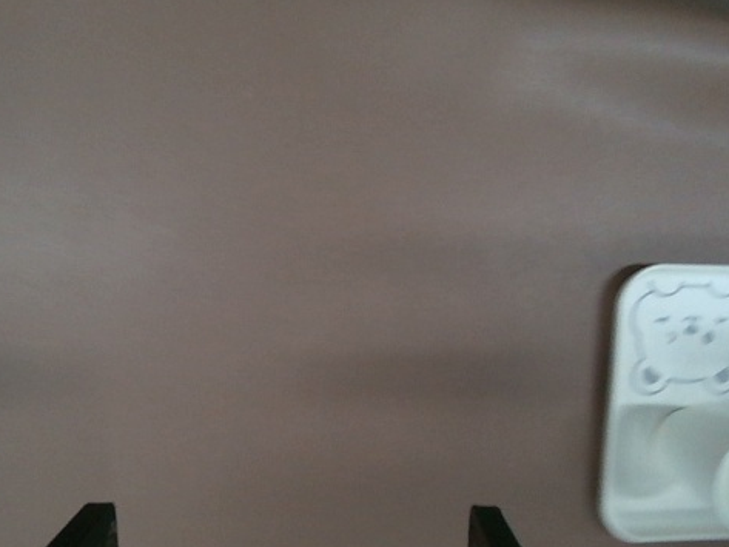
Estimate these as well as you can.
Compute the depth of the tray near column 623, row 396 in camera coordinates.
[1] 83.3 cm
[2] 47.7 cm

2

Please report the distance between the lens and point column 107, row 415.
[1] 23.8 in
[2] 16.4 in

2

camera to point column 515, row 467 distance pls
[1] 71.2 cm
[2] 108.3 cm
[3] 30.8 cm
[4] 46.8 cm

4

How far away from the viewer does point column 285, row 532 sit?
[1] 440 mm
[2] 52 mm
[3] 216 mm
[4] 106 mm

1

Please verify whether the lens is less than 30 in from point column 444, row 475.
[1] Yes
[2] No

1

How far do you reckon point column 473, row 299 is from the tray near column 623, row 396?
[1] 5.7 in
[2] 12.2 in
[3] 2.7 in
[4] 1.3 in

1

